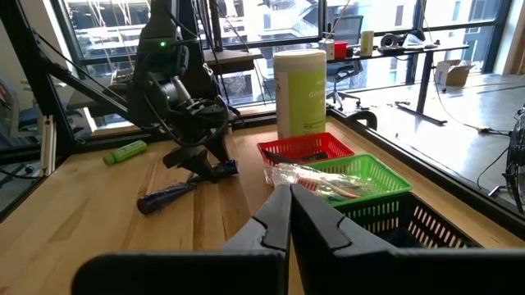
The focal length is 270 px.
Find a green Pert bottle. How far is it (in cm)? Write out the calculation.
Position in the image: (137, 147)
Opposite edges: (104, 162), (145, 144)
Apparent span = sqrt((145 - 104)^2 + (162 - 144)^2) = 45 px
True span ≈ 9.9 cm
Depth = focal length * true span / apparent span = 270 * 9.9 / 45 = 59.4 cm
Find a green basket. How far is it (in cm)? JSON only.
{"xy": [362, 166], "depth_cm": 44.3}
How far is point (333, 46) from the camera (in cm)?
233.4
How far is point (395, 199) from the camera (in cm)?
34.3
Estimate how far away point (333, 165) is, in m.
0.438
